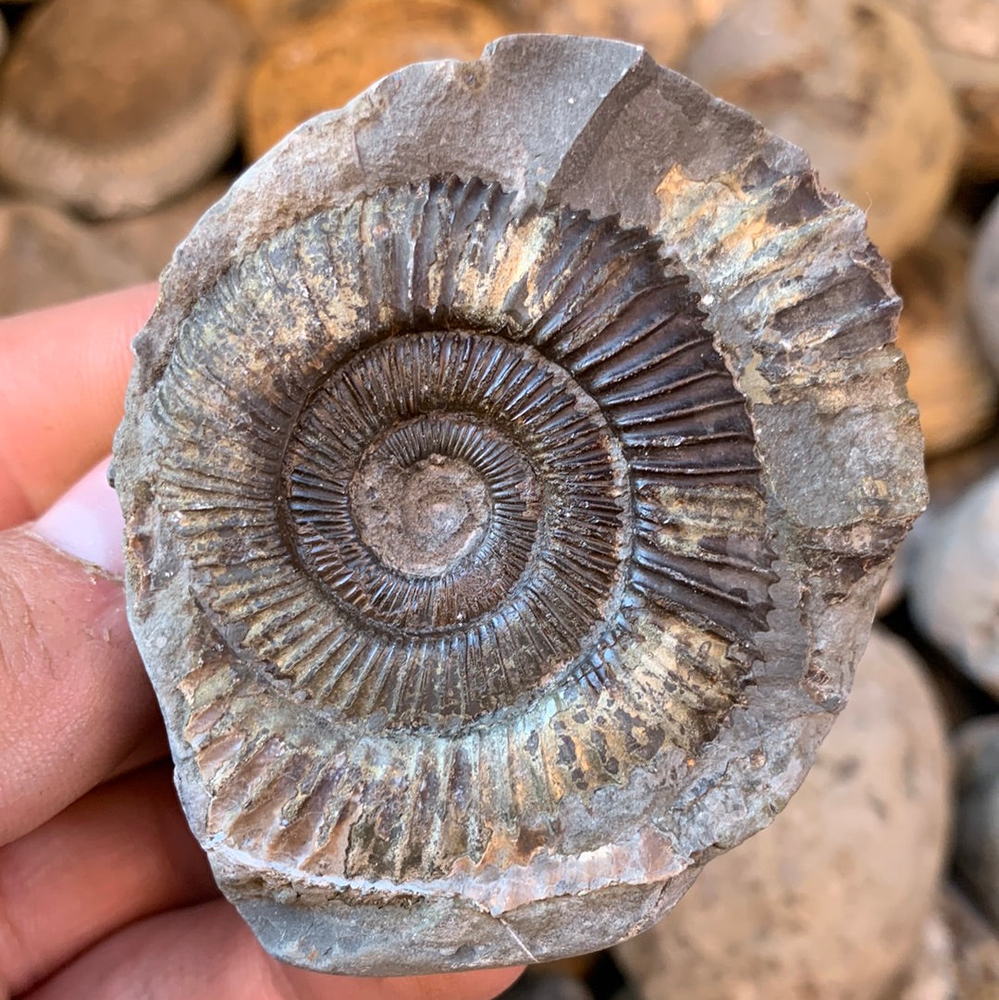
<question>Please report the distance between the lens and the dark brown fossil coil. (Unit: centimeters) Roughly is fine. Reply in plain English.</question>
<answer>It's about 11 centimeters away.</answer>
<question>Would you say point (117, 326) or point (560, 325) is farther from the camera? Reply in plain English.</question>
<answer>Probably point (117, 326).</answer>
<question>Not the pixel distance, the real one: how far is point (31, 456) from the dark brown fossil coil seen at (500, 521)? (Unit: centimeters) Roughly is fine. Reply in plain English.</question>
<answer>Somewhere around 6 centimeters.</answer>
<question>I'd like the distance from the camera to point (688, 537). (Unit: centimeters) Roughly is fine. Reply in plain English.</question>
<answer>It's 11 centimeters away.</answer>
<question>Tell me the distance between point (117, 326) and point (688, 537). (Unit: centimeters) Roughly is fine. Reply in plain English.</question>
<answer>My estimate is 7 centimeters.</answer>
